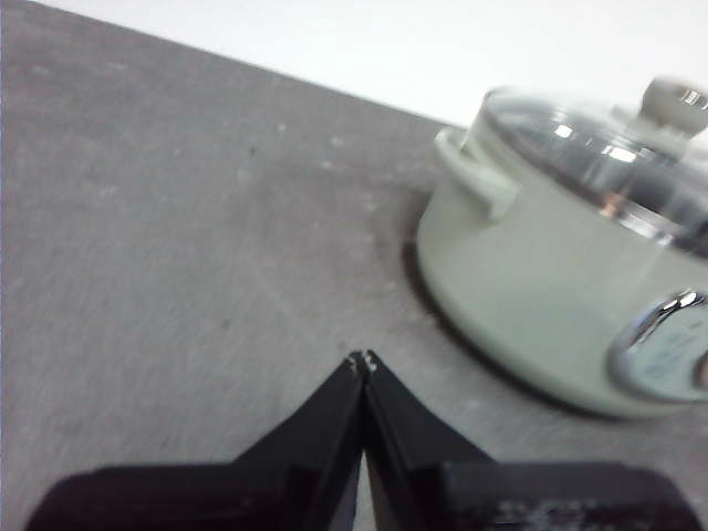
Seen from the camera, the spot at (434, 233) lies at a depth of 36.7 cm.
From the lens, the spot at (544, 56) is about 78.2 cm away.
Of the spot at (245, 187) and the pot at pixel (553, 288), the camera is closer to the pot at pixel (553, 288).
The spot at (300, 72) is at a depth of 75.0 cm.
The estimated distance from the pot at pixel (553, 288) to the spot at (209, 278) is 21.4 cm.
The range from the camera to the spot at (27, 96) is 44.0 cm.
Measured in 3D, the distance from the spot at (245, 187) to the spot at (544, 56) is 57.5 cm.
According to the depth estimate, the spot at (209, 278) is 32.9 cm from the camera.
